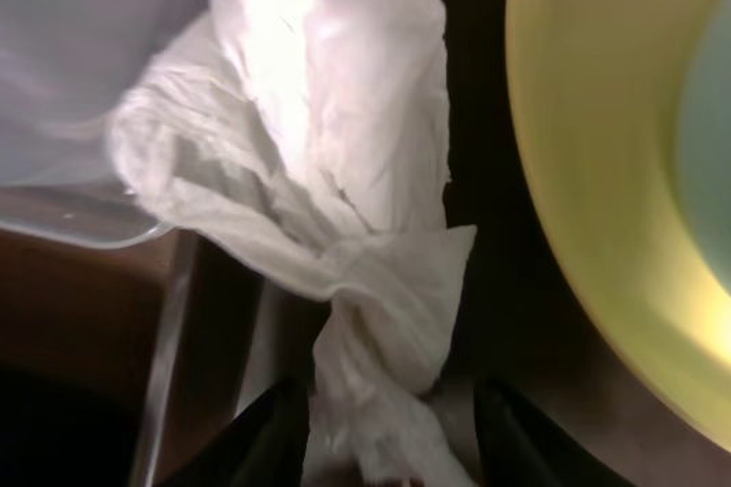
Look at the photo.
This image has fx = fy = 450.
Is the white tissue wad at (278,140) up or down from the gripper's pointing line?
up
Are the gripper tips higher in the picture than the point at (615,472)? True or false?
true
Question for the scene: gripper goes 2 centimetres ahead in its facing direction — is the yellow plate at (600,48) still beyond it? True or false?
true
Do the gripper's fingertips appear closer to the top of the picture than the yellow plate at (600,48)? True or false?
false
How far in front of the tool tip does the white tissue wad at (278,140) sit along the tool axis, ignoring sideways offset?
0.013 metres
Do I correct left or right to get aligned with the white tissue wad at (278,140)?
left
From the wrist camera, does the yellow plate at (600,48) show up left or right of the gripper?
right
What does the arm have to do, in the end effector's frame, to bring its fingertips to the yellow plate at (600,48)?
0.046 metres right / 0.068 metres up / 0.032 metres forward
